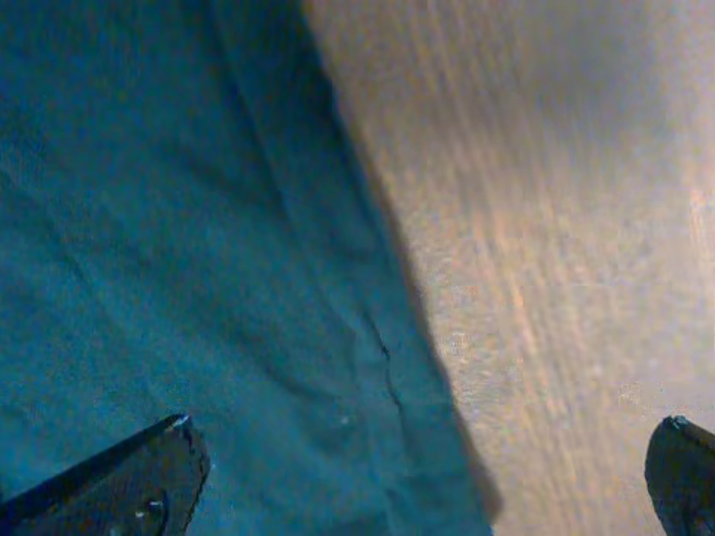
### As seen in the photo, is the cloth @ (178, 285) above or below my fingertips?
above

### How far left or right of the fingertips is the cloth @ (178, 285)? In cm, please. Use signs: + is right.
-7.7

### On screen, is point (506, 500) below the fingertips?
yes

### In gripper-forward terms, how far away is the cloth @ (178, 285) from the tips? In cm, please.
6.3

